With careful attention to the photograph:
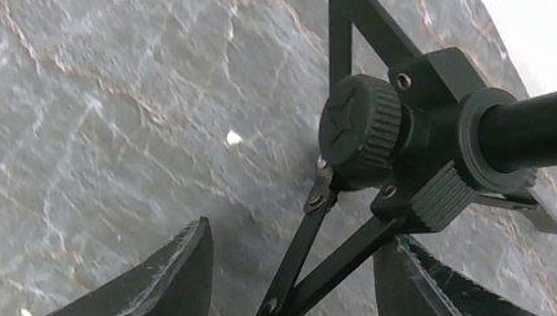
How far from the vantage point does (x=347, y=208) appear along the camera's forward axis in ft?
0.603

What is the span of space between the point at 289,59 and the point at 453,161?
0.087 m

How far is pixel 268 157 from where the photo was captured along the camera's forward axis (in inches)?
6.87

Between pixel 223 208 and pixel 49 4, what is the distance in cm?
7.4

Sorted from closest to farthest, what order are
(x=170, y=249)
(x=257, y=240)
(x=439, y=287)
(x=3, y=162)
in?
(x=439, y=287)
(x=170, y=249)
(x=3, y=162)
(x=257, y=240)

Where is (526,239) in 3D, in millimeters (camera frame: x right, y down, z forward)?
(101, 33, 220)

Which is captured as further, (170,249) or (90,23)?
(90,23)

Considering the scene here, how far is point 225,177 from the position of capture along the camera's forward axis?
16.8 centimetres

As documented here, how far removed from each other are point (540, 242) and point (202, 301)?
16.1 centimetres

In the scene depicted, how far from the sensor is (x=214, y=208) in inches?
6.51

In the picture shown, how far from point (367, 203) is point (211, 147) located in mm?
58

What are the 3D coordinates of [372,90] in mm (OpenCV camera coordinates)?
(19, -14, 112)

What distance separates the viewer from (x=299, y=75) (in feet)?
0.599

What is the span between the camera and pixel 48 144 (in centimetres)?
14.8

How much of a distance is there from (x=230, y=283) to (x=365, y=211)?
0.053m

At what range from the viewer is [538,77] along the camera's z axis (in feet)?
0.768

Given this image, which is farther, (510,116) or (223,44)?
(223,44)

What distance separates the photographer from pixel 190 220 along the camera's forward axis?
0.162 m

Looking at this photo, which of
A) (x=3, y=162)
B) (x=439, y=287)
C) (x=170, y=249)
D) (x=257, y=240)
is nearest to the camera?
(x=439, y=287)

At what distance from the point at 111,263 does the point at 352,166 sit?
0.075m

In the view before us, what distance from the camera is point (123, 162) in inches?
6.12

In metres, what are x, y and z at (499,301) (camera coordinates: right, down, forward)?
(0.036, 0.023, 0.088)
